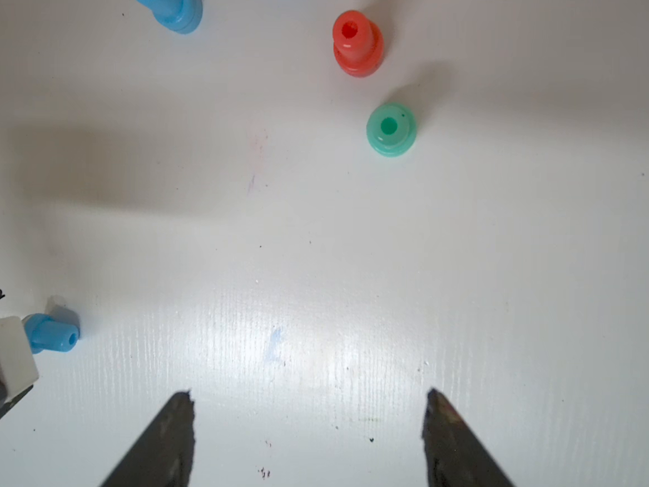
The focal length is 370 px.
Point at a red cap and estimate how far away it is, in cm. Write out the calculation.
Pixel: (356, 35)
Endpoints: (356, 11), (361, 77)
Apparent span = √((361 - 356)² + (77 - 11)²) = 66 px
Actual span ≈ 3.3 cm
Distance = focal length · actual span / apparent span = 370 · 3.3 / 66 = 18.5 cm
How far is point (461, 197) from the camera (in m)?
0.20
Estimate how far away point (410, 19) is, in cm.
20.2
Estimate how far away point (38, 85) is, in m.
0.26
